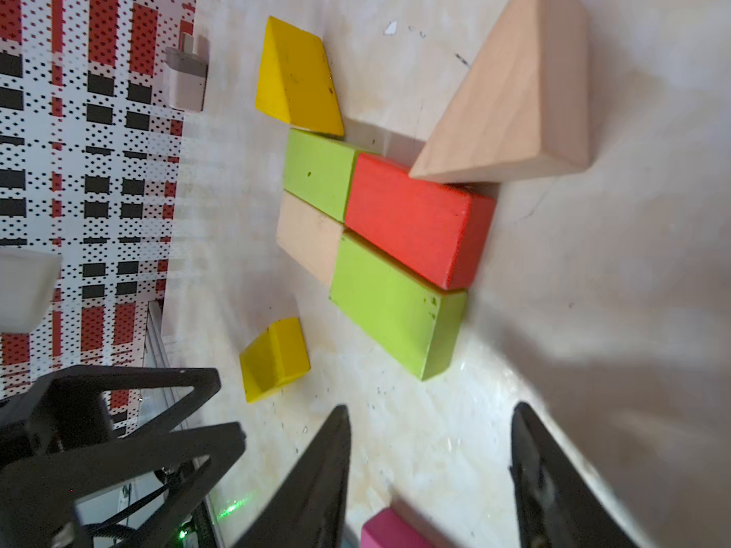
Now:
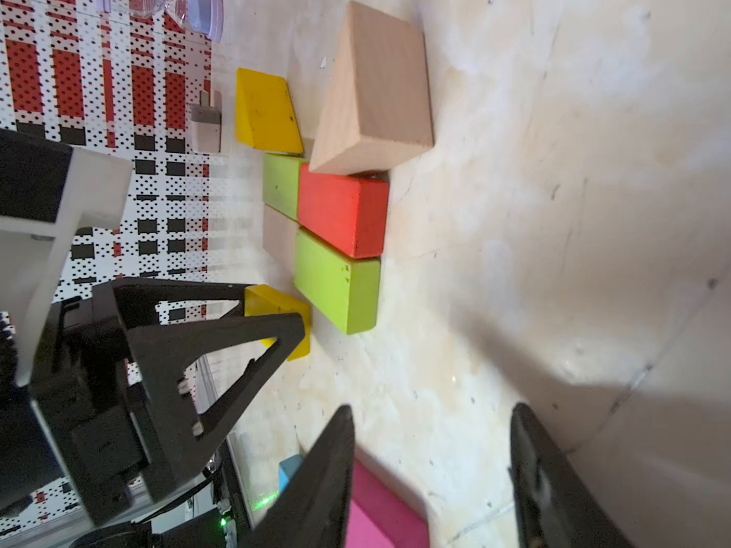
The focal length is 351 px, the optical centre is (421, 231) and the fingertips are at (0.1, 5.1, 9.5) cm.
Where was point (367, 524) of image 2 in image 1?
out of view
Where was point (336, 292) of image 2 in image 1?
[404, 323]
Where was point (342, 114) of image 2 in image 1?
[499, 114]
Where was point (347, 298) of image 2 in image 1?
[429, 338]
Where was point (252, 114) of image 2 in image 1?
[287, 79]
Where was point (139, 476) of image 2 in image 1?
out of view
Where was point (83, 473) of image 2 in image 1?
out of view
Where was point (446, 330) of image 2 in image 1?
[577, 398]
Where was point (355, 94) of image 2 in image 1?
[537, 94]
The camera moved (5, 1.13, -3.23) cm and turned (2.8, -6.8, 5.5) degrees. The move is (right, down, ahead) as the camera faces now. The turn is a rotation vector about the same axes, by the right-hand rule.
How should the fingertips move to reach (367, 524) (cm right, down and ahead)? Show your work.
Match in image 1: out of view, so can't triangulate
Depth ~ 13.7 cm
Right of the camera ~ -2.1 cm
Down from the camera ~ 10.7 cm
From the fingertips = (right, down, depth) - fingertips = (-2.1, 10.7, 13.7) - (0.1, 5.1, 9.5) = (-2.2, 5.6, 4.2) cm
Would closing now pinch that exact spot? no
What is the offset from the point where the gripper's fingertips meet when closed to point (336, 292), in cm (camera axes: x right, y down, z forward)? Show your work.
Match in image 1: (404, 323)
Lens distortion: small
With the camera's turn undone = (404, 323) rotated by (-2.8, 6.8, -5.5) degrees = (456, 341)
Disparity in x = 456 - 336 = 120 px
Pixels from centre = 456 - 421 = 35 px
Depth = (focal length * move right - pixels from centre * move ahead) / disparity = (351 * 5 - 35 * (-3.23)) / 120 = (1755 - (-113.05)) / 120 = 1868.05 / 120 = 15.6 cm
Right of the camera = (x - centre x) * depth / focal length = (336 - 421) * 15.6 / 351 = -3.8 cm
Down from the camera = (y - centre y) * depth / focal length = (292 - 231) * 15.6 / 351 = 2.7 cm
From the fingertips = (right, down, depth) - fingertips = (-3.8, 2.7, 15.6) - (0.1, 5.1, 9.5) = (-3.9, -2.4, 6.1) cm
Would closing now pinch that exact spot? no
